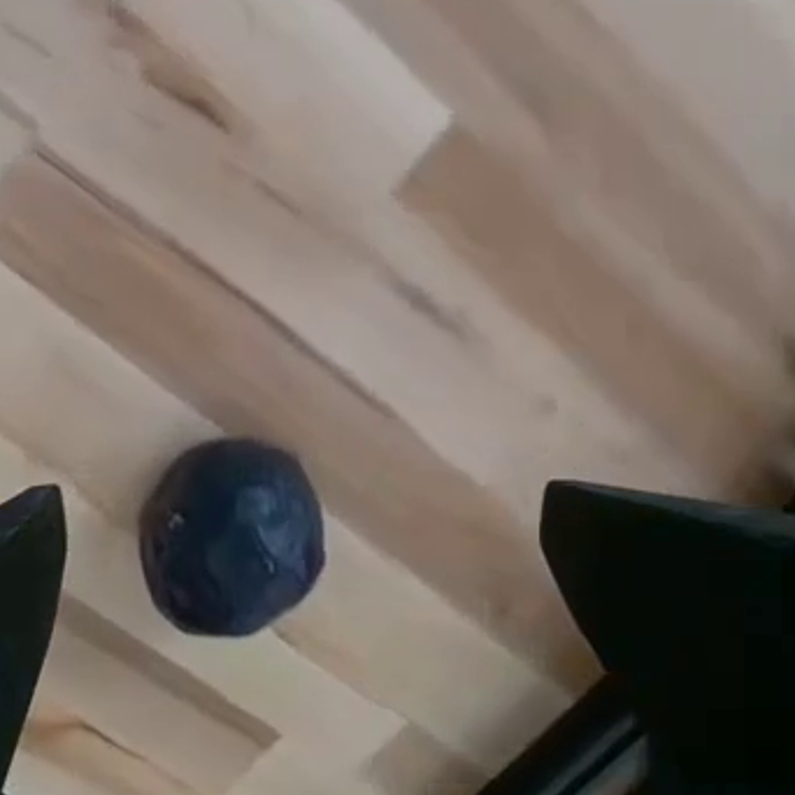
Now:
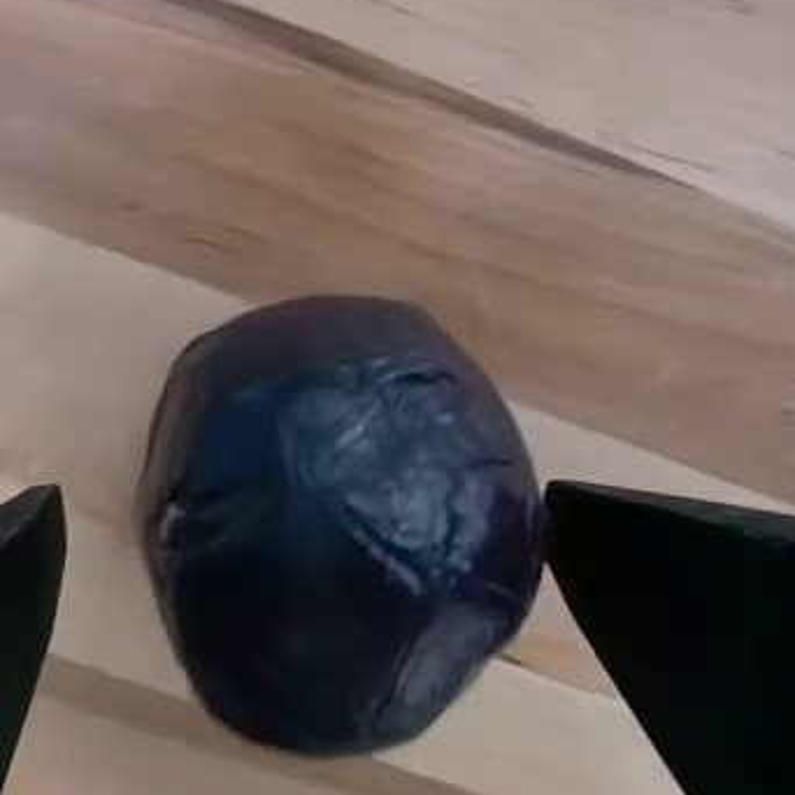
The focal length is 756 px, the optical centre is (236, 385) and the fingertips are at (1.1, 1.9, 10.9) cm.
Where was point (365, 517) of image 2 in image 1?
[261, 538]
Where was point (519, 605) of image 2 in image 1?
[301, 582]
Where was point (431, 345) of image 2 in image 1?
[299, 477]
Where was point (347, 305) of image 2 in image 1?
[270, 452]
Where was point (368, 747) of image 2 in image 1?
[234, 632]
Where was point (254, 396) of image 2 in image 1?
[226, 481]
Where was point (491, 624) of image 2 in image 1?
[289, 585]
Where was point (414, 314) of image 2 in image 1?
[295, 462]
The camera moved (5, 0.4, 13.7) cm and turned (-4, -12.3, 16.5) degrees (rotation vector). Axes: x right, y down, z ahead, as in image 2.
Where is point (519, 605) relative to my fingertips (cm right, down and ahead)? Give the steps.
In image 1: (301, 582)
Lens distortion: small
With the camera's turn undone = (301, 582) rotated by (4, 12.3, -16.5) degrees = (515, 484)
Parallax in y = 484 − 605 = -121 px
Pixels from centre = 484 − 385 = 99 px
Depth = (focal length × move down − pixels from centre × move ahead) / parallax = (756 × 0.4 − 99 × 13.7) / (-121) = (302.4 − 1356.3) / (-121) = -1053.9 / (-121) = 8.7 cm
Right of the camera = (x − centre x) × depth / focal length = (519 − 236) × 8.7 / 756 = 3.3 cm
Down from the camera = (y − centre y) × depth / focal length = (605 − 385) × 8.7 / 756 = 2.5 cm
Offset = (right, down, depth) − fingertips = (3.3, 2.5, 8.7) − (1.1, 1.9, 10.9) = (2.2, 0.6, -2.2) cm
Between the fingers? maybe
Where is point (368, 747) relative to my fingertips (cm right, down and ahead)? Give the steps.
In image 1: (234, 632)
Lens distortion: small
With the camera's turn undone = (234, 632) rotated by (4, 12.3, -16.5) degrees = (459, 549)
Parallax in y = 549 − 747 = -198 px
Pixels from centre = 549 − 385 = 164 px
Depth = (focal length × move down − pixels from centre × move ahead) / parallax = (756 × 0.4 − 164 × 13.7) / (-198) = (302.4 − 2246.8) / (-198) = -1944.4 / (-198) = 9.8 cm
Right of the camera = (x − centre x) × depth / focal length = (368 − 236) × 9.8 / 756 = 1.7 cm
Down from the camera = (y − centre y) × depth / focal length = (747 − 385) × 9.8 / 756 = 4.7 cm
Offset = (right, down, depth) − fingertips = (1.7, 4.7, 9.8) − (1.1, 1.9, 10.9) = (0.6, 2.8, -1.1) cm
Between the fingers? no
